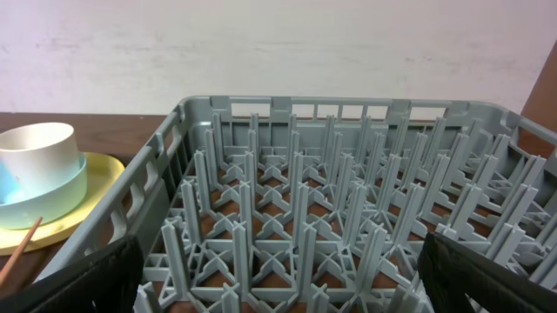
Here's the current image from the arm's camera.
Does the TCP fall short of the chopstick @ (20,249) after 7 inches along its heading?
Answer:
No
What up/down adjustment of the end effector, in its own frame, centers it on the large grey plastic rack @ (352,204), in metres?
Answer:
down: 0.088
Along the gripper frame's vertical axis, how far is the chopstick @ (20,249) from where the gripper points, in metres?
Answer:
down: 0.118
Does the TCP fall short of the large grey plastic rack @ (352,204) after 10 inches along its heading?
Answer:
No
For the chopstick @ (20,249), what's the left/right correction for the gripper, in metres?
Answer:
left: 0.240
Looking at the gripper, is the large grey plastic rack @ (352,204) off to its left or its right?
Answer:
right
